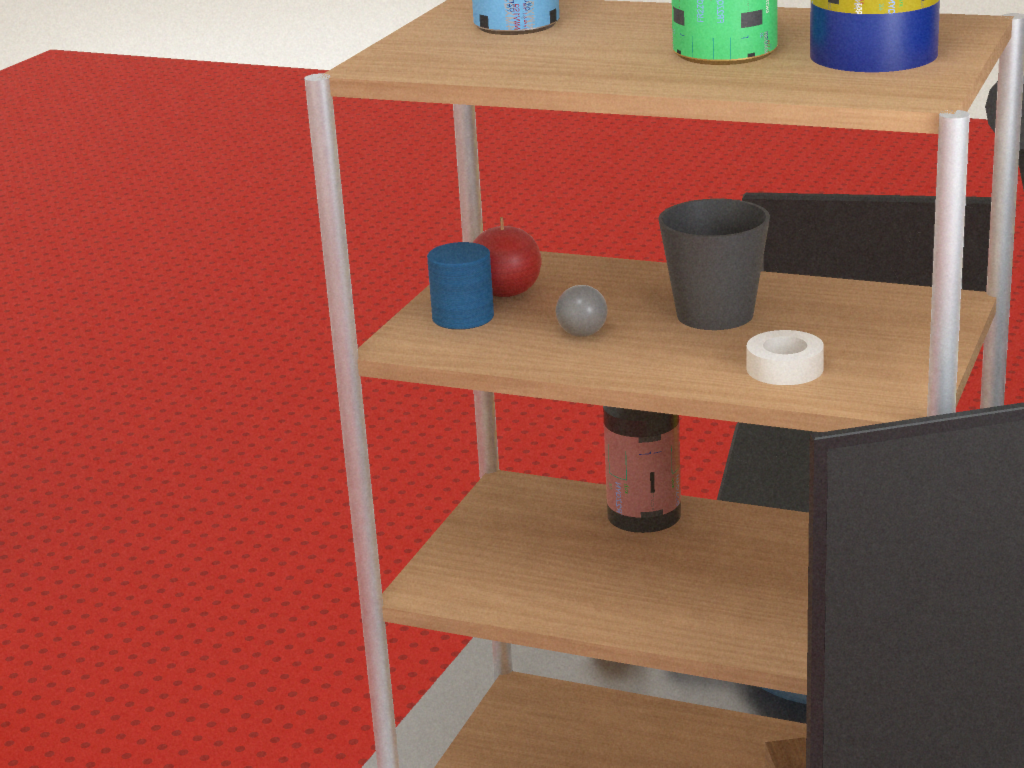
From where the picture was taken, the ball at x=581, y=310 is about 1.42 metres away.
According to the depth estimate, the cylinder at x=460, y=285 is 1.45 metres from the camera.
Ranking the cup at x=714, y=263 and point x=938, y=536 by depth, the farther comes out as the cup at x=714, y=263.
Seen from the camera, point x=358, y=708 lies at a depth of 3.23 metres.
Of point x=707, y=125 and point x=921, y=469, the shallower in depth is point x=921, y=469.
